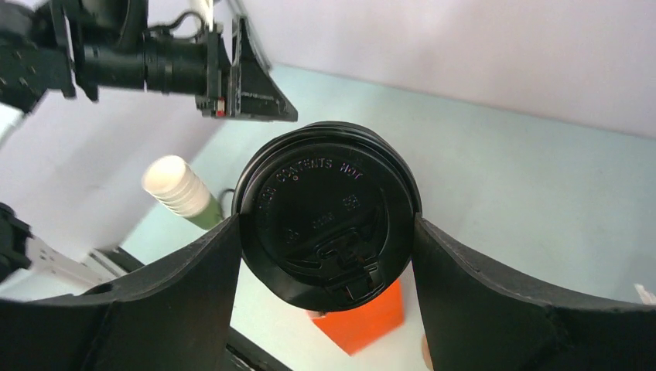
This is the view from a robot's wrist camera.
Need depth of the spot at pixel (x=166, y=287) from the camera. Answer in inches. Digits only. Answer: 3.0
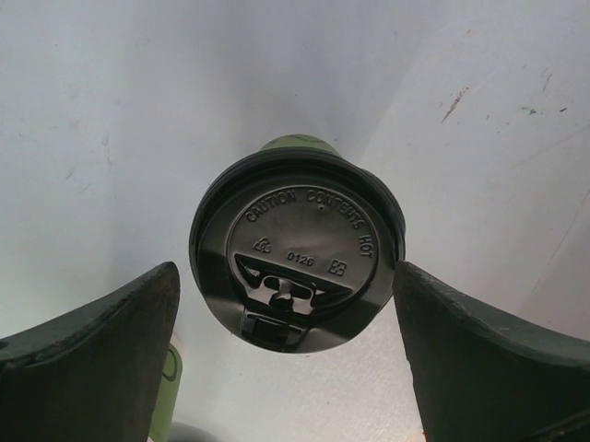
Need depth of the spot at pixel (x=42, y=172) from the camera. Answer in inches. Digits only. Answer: 10.3
